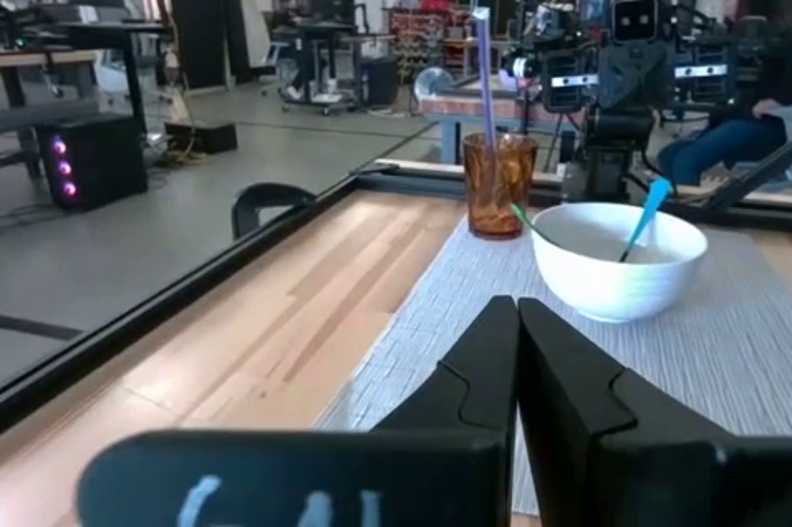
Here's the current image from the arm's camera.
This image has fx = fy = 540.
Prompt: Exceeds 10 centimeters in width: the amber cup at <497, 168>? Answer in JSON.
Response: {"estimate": false}

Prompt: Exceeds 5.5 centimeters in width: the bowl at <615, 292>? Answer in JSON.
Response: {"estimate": true}

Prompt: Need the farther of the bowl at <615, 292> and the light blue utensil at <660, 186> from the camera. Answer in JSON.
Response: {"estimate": "light blue utensil"}

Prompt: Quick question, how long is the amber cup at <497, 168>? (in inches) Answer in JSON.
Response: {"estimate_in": 5.0}

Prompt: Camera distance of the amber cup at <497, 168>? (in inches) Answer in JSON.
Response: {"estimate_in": 25.0}

